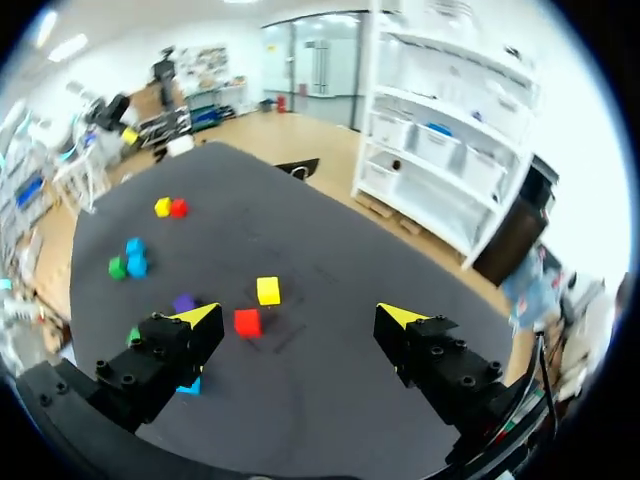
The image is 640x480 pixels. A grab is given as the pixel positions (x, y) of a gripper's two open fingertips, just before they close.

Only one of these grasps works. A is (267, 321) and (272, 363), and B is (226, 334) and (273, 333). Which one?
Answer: B

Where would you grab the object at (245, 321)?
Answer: [[231, 327], [268, 324]]

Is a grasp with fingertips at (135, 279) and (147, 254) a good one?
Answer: Yes

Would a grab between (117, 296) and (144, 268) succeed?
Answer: No

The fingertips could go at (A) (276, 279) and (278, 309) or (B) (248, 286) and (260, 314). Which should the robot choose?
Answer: A

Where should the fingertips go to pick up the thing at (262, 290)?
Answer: [[252, 295], [286, 293]]

